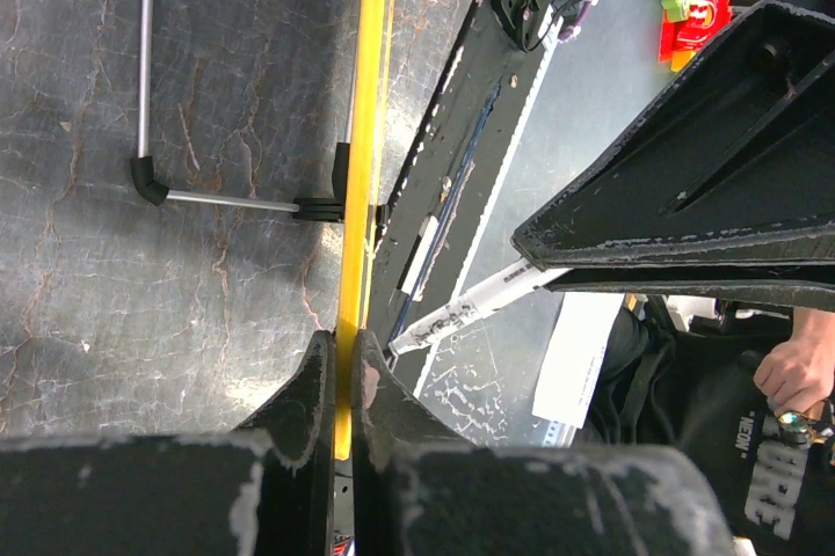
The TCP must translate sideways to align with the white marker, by five centimetres to the right.
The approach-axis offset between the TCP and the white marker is one centimetre.
